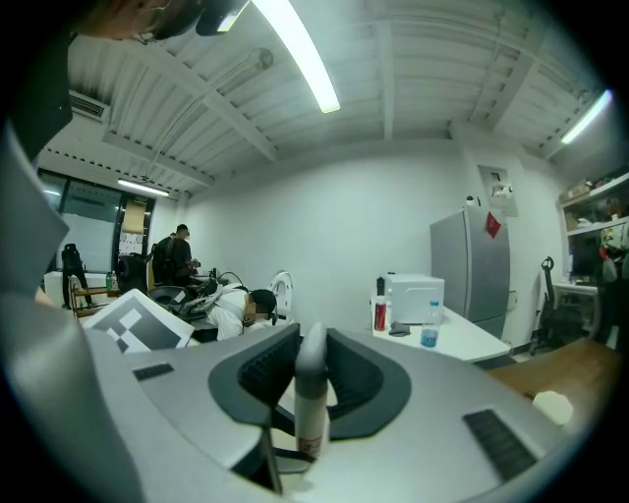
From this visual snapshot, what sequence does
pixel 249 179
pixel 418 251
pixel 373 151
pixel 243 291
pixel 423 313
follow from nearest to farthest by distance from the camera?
pixel 423 313
pixel 243 291
pixel 418 251
pixel 373 151
pixel 249 179

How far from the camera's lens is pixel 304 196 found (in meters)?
1.919

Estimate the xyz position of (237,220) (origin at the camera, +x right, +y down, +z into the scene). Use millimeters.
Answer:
(-1310, -482, 2346)

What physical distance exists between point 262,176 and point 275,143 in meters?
0.562

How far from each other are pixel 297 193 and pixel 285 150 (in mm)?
852

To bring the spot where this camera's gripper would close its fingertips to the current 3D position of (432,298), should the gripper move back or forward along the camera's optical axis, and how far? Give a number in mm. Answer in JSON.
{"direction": "forward", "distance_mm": 554}

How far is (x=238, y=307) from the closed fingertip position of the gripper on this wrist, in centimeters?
108.4

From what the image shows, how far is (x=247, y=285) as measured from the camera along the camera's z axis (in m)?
2.133

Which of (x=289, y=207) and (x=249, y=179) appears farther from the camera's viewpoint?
(x=249, y=179)

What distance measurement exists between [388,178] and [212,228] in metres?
3.104

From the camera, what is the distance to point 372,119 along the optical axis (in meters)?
1.468

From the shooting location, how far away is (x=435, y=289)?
2.166ft

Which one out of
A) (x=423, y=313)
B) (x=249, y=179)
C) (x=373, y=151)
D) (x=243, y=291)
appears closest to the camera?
(x=423, y=313)

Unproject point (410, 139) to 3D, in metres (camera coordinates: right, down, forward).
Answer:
(1.264, -1.443, 1.477)

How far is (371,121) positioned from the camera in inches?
59.23

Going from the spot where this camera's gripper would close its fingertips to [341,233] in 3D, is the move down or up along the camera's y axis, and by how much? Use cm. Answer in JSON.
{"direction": "up", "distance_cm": 23.1}

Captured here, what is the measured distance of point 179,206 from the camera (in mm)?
3084

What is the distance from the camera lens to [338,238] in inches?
66.83

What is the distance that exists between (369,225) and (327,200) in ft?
1.945

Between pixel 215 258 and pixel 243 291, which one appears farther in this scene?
pixel 215 258

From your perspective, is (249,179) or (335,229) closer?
(335,229)

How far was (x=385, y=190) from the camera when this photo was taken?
154.7 centimetres

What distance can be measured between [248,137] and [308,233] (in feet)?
5.009

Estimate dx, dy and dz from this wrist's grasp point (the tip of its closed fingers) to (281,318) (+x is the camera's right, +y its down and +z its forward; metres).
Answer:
(-0.341, 0.699, 1.375)

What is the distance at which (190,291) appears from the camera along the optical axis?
1045 millimetres

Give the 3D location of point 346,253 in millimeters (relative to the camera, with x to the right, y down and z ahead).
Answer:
(365, 59, 1647)

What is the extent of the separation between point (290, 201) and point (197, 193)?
9.736 feet
